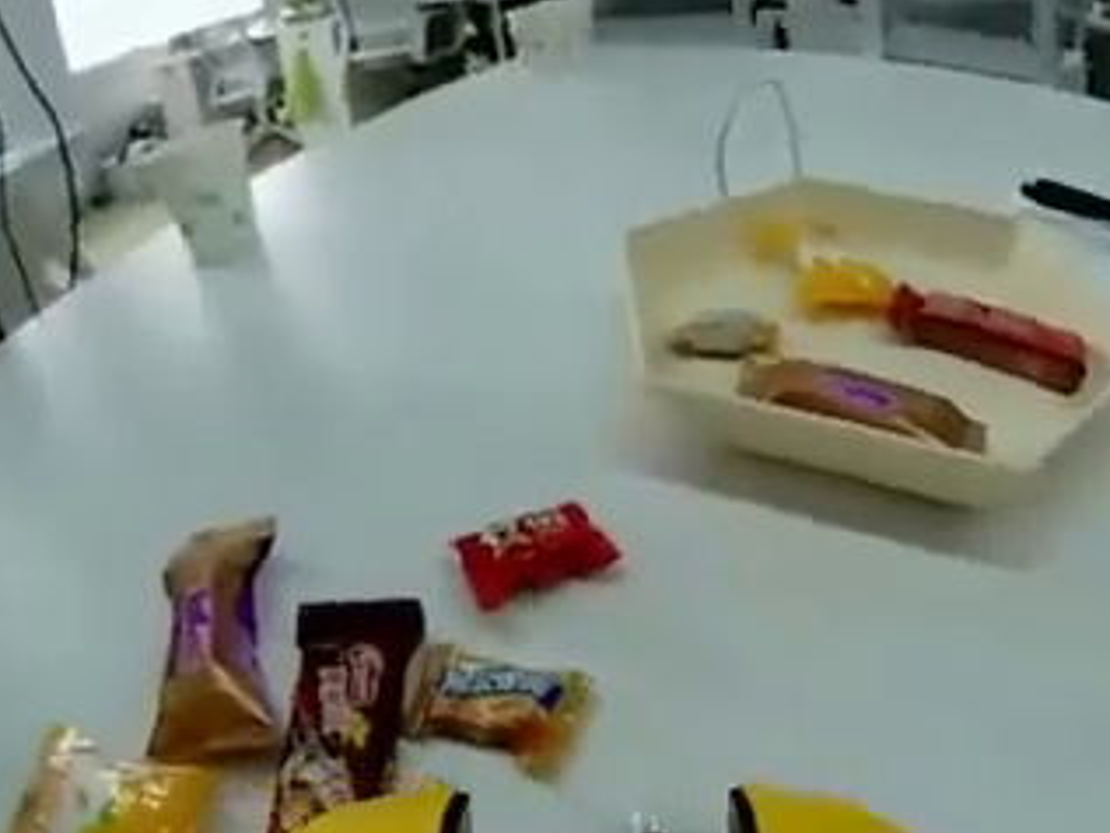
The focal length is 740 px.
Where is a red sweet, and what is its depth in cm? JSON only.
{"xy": [555, 544], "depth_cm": 20.0}
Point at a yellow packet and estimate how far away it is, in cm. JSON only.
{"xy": [103, 831], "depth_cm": 12.6}
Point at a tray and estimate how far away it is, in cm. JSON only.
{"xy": [695, 264], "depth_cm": 31.8}
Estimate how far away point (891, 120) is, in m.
0.553
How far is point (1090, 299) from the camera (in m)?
0.254
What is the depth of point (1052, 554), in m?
0.190
